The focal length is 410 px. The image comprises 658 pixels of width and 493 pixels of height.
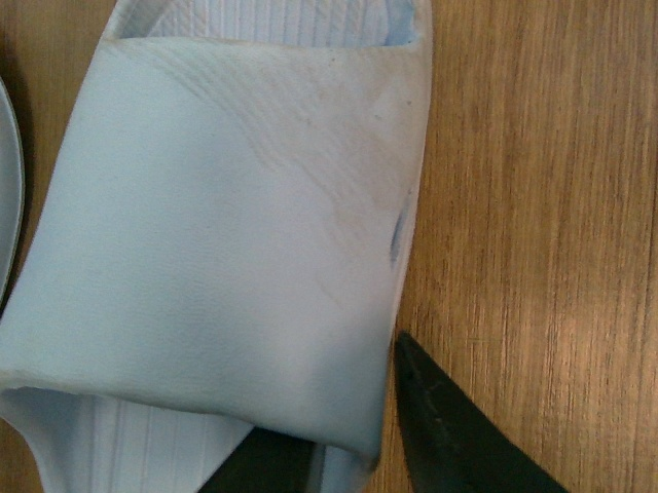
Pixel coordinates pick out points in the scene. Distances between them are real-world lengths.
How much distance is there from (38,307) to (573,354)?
0.420 feet

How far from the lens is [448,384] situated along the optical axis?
0.076 meters

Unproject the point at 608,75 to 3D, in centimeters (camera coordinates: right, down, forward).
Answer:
(7.7, -4.8, 11.2)

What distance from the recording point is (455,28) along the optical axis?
119 mm

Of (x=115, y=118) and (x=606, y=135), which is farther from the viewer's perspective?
(x=606, y=135)

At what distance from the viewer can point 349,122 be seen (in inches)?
3.20

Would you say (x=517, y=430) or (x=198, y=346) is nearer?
(x=198, y=346)

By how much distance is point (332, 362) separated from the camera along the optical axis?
75 mm

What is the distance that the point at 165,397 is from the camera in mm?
64

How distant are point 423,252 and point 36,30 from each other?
0.183 m

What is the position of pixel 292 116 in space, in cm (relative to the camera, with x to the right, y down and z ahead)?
(-0.7, -2.6, 7.9)

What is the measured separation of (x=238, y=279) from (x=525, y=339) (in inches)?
3.41

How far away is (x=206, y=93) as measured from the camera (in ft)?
0.257

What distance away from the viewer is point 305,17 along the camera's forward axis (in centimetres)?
10.5

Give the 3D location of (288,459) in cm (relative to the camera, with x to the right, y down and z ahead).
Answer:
(-0.6, 3.0, 5.9)

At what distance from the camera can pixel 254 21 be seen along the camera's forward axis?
0.107 metres

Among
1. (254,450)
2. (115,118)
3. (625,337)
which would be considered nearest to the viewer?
(254,450)

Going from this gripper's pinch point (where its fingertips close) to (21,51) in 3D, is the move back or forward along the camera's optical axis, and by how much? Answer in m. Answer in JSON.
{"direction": "forward", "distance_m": 0.071}

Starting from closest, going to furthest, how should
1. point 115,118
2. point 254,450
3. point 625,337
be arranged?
1. point 254,450
2. point 115,118
3. point 625,337

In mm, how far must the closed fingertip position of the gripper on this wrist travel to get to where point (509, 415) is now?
52

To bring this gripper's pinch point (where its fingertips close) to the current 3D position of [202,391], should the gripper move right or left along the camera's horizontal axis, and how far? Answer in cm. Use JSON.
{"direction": "left", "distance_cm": 2.8}

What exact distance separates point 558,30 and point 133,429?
16.3cm

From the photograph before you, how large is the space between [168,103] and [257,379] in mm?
55

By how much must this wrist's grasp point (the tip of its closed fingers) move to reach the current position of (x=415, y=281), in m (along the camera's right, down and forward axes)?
(0.018, -0.013, 0.022)

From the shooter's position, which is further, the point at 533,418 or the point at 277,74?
the point at 533,418

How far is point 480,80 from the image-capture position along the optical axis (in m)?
0.118

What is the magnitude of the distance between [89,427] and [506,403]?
114 mm
